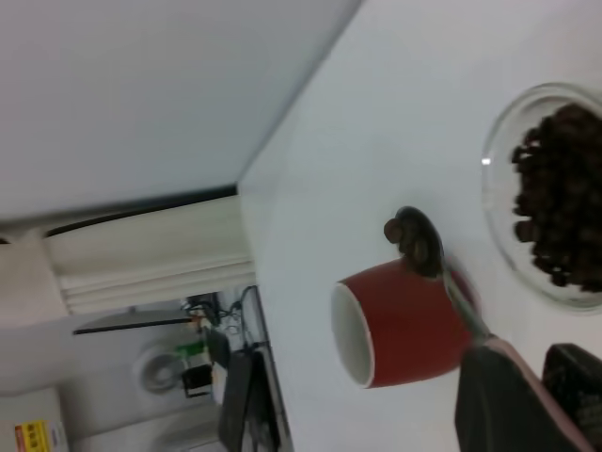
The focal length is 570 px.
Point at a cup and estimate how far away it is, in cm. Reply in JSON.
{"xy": [400, 331], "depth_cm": 39.1}
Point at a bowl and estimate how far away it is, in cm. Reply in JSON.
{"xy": [540, 101], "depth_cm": 22.8}
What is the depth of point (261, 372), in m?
1.467
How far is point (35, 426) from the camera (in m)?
2.739
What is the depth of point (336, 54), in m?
0.555
